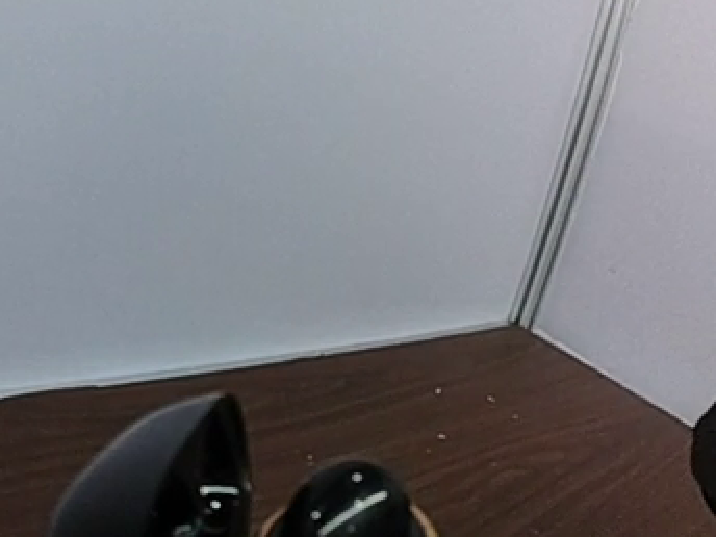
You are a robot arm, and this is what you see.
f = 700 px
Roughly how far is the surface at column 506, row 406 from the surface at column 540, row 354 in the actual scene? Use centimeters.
Somewhere around 17.7cm.
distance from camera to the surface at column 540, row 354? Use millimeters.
About 854mm.
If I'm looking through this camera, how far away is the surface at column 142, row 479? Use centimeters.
It's 6.8cm away.
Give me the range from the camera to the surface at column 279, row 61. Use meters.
Maybe 0.586m.
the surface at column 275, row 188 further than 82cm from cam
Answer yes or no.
No.
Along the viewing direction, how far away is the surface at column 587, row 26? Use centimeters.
Maybe 85.1cm.
